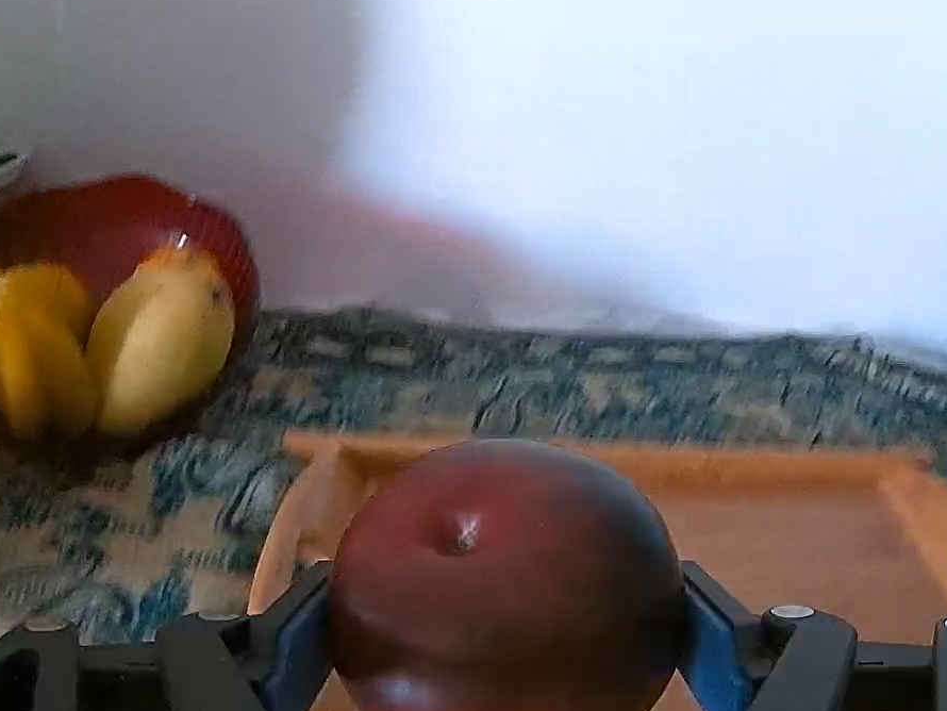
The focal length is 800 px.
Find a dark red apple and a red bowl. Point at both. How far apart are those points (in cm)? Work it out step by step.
Dark red apple: at (504, 588), depth ≈ 11.4 cm
Red bowl: at (102, 228), depth ≈ 48.9 cm
Difference in the image plane ≈ 31.2 cm
Depth difference = 48.9 - 11.4 = 37.5 cm
Distance = √(difference in the image plane² + depth difference²) = √(31.2² + 37.5²) = 48.8 cm
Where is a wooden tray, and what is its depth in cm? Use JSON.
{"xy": [860, 535], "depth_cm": 40.2}
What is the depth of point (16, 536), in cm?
35.3
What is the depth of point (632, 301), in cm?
70.0
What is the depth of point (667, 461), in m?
0.422
